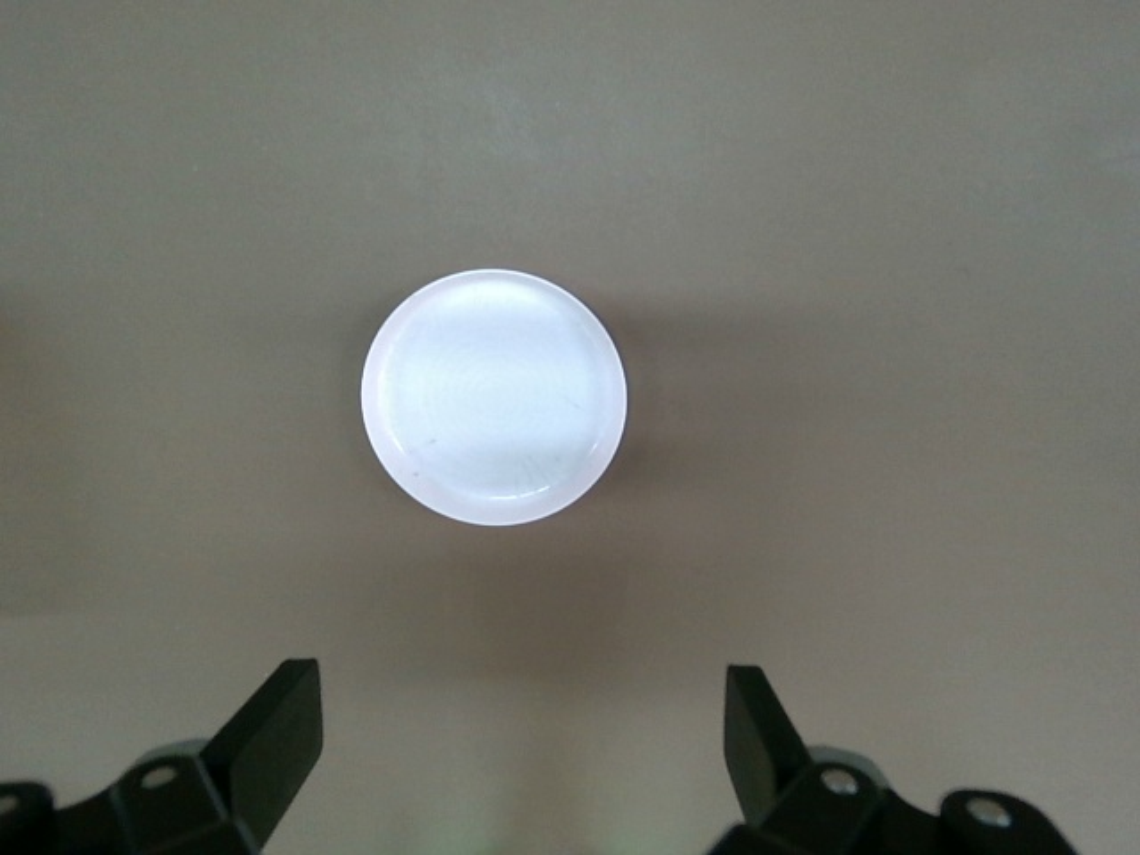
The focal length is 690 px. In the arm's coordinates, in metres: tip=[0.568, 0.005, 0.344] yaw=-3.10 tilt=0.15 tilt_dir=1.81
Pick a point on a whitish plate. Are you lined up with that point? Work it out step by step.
Whitish plate: pixel (497, 394)
Spot straight below the gripper: (540, 387)
Gap right in the image ≈ -0.031 m
Gap up in the image ≈ -0.004 m
Image right, in the arm's axes = (cos(yaw), sin(yaw)) = (cos(-3.10), sin(-3.10)) = (-0.999, -0.042)
Image up, in the arm's axes = (-sin(yaw), cos(yaw)) = (0.042, -0.999)
Move = gap right × image right + gap up × image up = -0.031 × (-0.999, -0.042) + (-0.004) × (0.042, -0.999) = (0.031, 0.005) m
New position = tip + move = (0.568, 0.005) + (0.031, 0.005) = (0.599, 0.010) m
Distance to move = √(0.031² + 0.005²) = 0.031 m
Lined up (within 0.02 m)? 0.031 ≥ 0.02, so no
